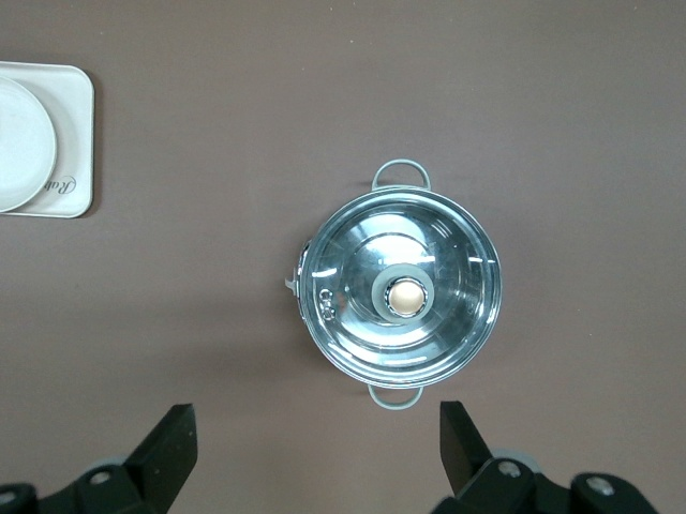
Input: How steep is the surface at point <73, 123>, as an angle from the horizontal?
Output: ~2 deg
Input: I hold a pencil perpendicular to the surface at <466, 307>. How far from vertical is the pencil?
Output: ~60 deg
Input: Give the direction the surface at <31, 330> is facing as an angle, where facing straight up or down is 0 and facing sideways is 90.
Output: ~0 deg
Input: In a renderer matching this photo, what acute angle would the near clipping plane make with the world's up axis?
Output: ~87 deg
